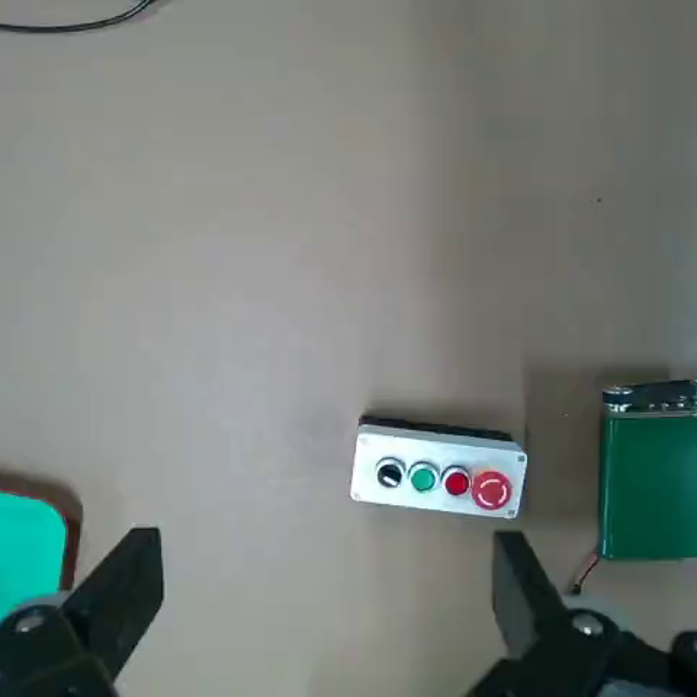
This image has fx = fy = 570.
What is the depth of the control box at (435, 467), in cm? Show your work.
True size ≈ 16.9 cm
Edges: (354, 458), (523, 477)
Apparent size = √((523 - 354)² + (477 - 458)²) = 170 px
Depth = focal length × true size / apparent size = 570 × 16.9 / 170 = 56.7 cm
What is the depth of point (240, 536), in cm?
64.7
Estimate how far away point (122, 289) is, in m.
0.602
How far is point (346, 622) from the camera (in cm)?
66.3
